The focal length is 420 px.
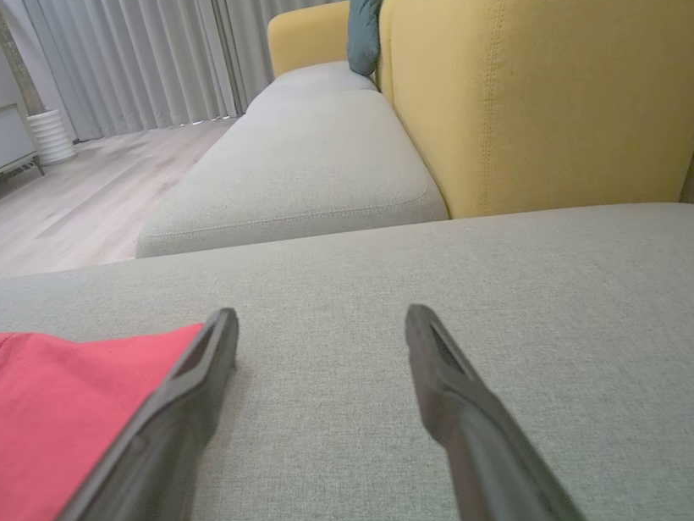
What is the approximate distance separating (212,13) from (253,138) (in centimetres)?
291.6

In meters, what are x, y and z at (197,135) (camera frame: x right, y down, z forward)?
(-1.153, -0.959, 3.191)

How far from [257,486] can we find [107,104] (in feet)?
14.155

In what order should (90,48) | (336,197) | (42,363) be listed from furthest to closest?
(90,48) > (336,197) > (42,363)

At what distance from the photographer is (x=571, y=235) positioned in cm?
44.2

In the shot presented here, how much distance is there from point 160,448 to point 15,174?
384.5cm

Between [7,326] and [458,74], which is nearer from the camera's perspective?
[7,326]

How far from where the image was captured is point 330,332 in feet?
1.107

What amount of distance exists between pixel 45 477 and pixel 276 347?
0.171 metres

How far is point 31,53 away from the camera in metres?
3.305

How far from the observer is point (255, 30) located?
344.9 cm

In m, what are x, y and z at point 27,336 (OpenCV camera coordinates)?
(-0.260, 0.061, 0.314)

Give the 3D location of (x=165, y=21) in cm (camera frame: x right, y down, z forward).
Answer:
(-148.2, -195.1, 338.0)

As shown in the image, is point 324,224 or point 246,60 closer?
point 324,224

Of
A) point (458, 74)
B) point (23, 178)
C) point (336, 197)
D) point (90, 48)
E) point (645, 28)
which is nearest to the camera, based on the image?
point (645, 28)

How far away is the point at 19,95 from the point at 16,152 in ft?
2.704

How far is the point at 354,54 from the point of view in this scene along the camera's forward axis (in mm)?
1903

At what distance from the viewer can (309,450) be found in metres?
0.250

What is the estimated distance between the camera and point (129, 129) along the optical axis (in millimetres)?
3768

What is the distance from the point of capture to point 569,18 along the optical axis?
20.12 inches

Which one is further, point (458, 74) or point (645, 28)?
point (458, 74)

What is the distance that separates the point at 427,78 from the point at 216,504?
83.6cm

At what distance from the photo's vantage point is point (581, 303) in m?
0.340
